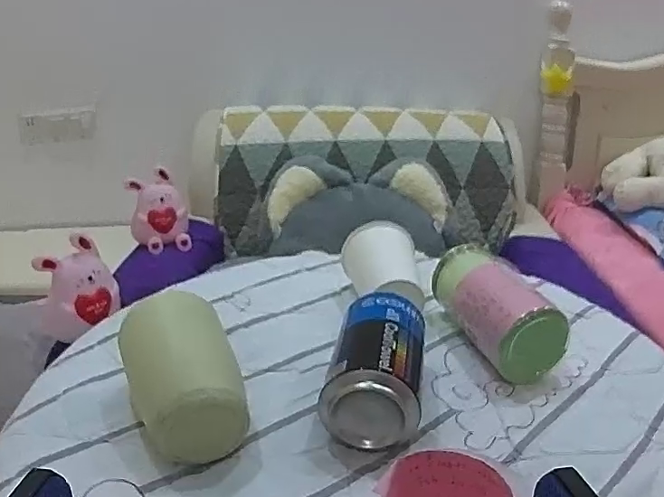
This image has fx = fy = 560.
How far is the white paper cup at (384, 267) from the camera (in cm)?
50.4
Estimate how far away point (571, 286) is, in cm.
89.0
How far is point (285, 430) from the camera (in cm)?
36.5
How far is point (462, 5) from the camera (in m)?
1.129
